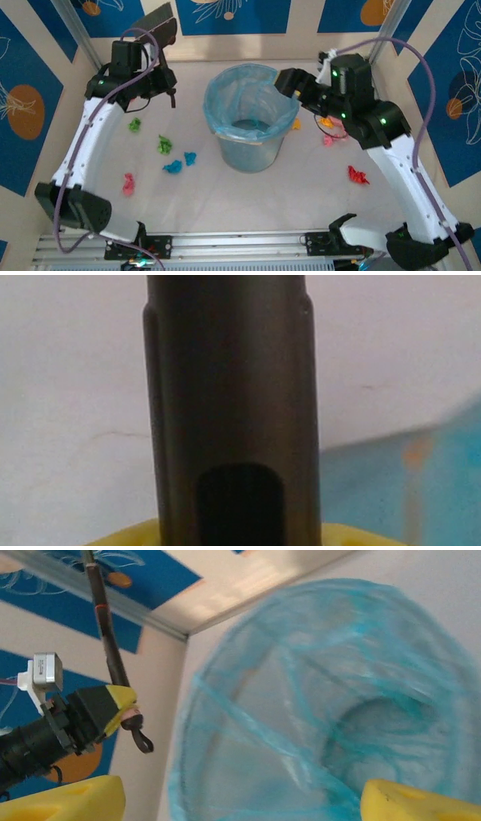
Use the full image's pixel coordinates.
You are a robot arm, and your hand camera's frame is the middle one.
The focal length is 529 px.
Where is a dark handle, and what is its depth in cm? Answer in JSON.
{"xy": [226, 365], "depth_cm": 6.0}
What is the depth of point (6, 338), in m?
0.362
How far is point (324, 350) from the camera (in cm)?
49.1
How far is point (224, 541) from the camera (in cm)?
6.5
